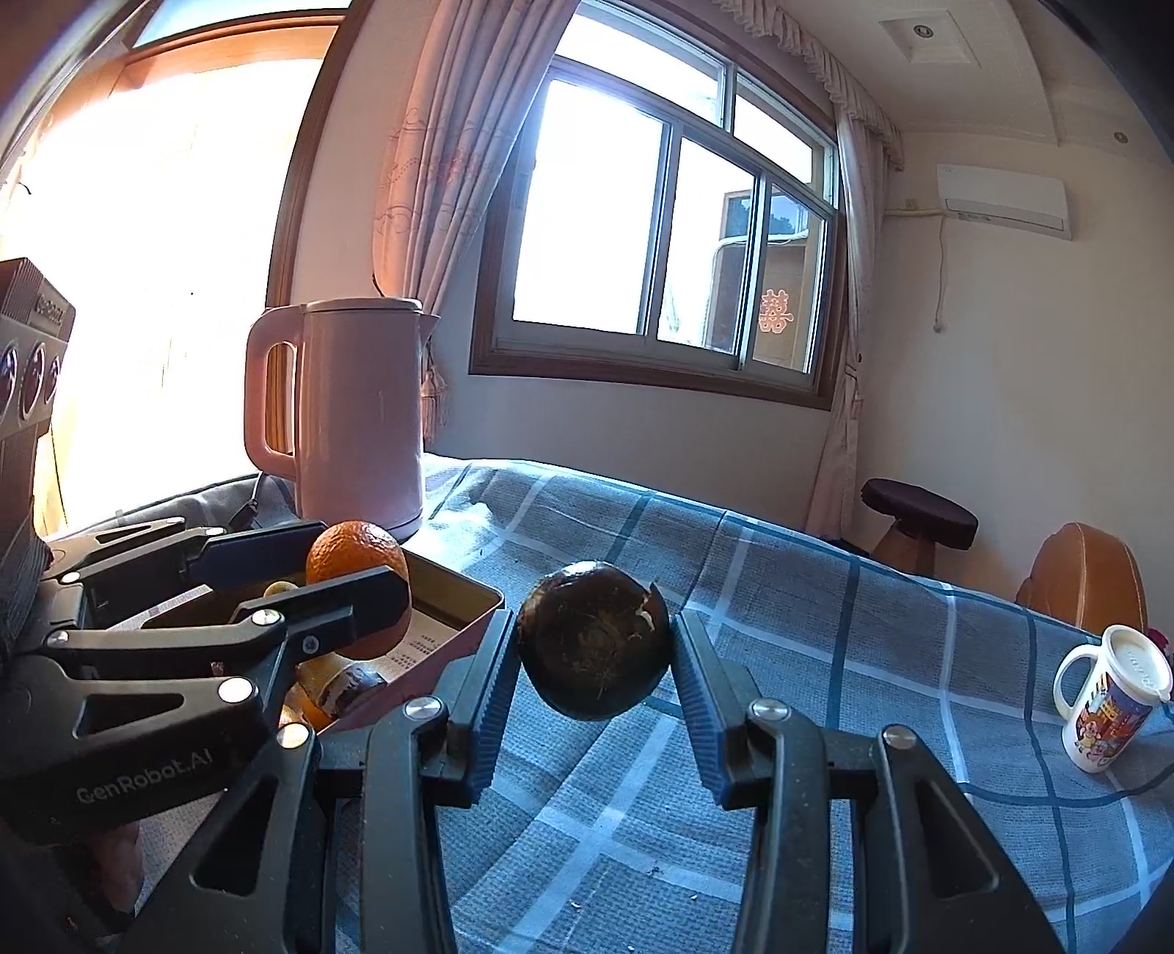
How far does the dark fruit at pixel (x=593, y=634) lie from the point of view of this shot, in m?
0.109 metres or so.
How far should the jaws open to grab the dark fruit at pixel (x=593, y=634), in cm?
Maybe 4.0 centimetres.
